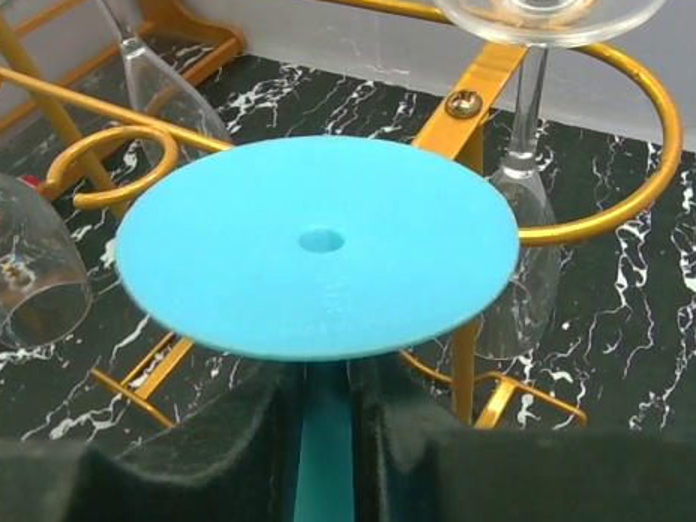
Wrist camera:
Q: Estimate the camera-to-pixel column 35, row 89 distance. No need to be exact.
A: 20 cm.
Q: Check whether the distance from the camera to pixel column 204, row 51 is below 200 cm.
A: Yes.
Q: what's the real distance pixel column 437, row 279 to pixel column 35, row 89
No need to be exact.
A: 17 cm.
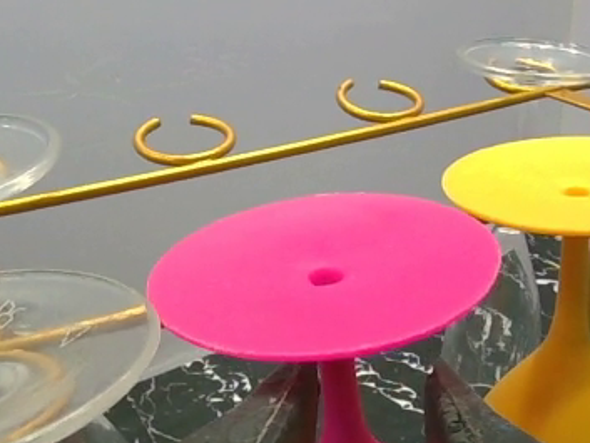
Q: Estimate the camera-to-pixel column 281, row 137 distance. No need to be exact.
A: 71 cm.
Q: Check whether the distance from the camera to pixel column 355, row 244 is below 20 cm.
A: Yes.
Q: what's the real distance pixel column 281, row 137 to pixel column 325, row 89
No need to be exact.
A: 7 cm.
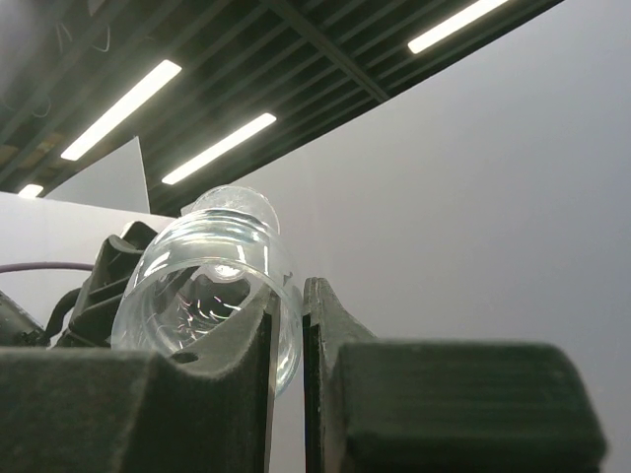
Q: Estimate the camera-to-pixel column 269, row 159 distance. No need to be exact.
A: 322 cm.
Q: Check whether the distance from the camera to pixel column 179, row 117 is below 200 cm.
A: No.
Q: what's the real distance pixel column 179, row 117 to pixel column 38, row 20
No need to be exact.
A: 91 cm.
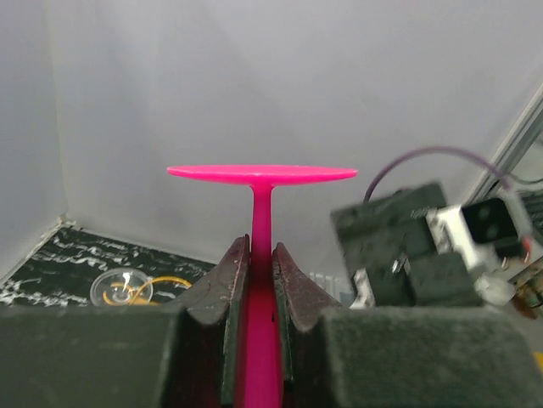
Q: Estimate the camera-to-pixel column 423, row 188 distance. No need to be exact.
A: 29 cm.
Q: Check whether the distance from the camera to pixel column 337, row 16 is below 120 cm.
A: Yes.
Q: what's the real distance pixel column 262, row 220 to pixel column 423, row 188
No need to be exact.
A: 22 cm.
